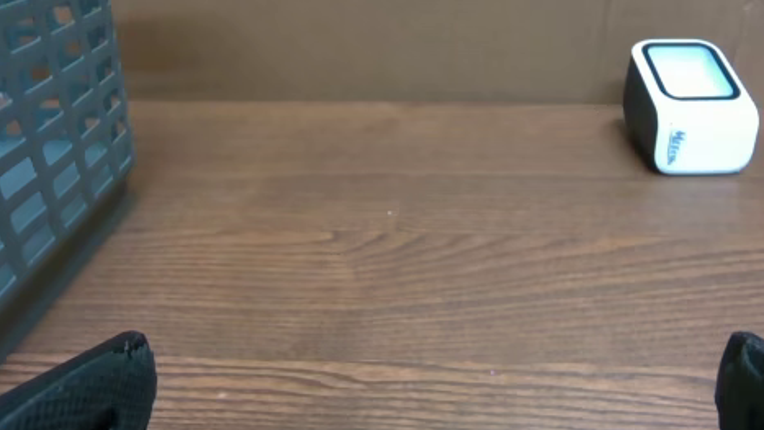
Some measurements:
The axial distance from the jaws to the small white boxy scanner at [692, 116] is 35.7 centimeters.
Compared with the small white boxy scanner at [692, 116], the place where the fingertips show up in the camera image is lower.
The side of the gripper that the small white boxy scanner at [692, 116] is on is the right.
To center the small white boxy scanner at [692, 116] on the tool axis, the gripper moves 22.6 centimeters to the right and 8.2 centimeters down.
